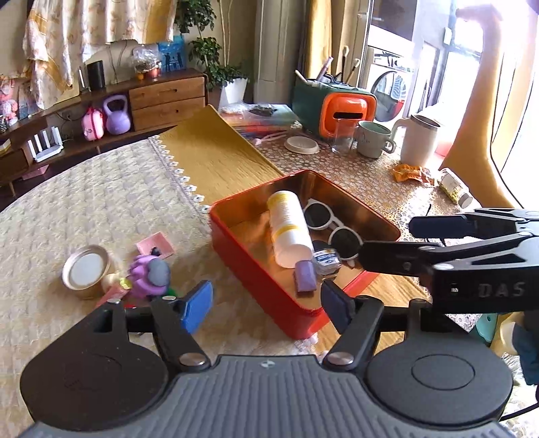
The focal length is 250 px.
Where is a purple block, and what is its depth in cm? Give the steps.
Location: (305, 279)
Edges: (303, 260), (308, 294)
Size in the image = sqrt((308 - 303)**2 + (294 - 260)**2) = 34 px
Actual size ~ 4.0 cm
Depth = focal length * actual size / size in the image = 250 * 4.0 / 34 = 29.4 cm
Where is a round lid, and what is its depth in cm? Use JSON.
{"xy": [86, 270], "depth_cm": 26.1}
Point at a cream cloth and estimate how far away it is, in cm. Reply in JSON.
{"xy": [84, 209], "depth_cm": 37.3}
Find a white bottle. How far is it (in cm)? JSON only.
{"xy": [290, 232], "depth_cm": 29.0}
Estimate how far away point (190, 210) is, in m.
0.39
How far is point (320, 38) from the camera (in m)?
1.24
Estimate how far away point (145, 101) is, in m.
1.31
